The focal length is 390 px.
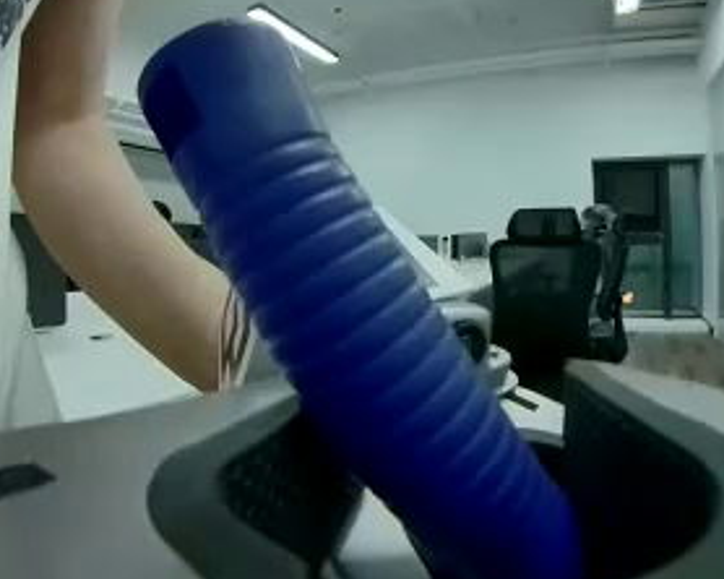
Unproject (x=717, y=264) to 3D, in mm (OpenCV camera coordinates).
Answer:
(3481, -5, 2953)

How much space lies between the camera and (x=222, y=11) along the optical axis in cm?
401.0

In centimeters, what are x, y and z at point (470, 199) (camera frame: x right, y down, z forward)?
(129.3, -105.9, 453.7)

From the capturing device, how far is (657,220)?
3.584 m

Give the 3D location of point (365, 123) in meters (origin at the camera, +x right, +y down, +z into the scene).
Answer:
(-0.013, -2.260, 5.146)

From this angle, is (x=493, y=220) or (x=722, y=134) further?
(x=493, y=220)

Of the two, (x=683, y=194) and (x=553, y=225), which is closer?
(x=553, y=225)

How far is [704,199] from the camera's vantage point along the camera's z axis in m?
3.146

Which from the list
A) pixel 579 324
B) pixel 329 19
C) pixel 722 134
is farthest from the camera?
pixel 329 19

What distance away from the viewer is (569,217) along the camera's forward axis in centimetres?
168.6

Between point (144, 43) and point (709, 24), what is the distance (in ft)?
19.478

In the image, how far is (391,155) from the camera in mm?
5004

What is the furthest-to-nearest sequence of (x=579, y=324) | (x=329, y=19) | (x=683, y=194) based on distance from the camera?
(x=329, y=19) > (x=683, y=194) > (x=579, y=324)

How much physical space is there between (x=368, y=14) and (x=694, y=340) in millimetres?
5198

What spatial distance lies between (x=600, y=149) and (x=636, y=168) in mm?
507

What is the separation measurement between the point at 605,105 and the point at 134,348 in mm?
4605

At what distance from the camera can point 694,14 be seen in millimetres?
2294

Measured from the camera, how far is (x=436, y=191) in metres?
4.754

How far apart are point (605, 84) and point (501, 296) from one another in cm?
340.0

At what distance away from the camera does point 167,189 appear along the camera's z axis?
4577 mm

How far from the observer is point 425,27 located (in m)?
4.110

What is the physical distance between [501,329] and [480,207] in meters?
2.950

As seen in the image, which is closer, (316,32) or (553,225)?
(553,225)
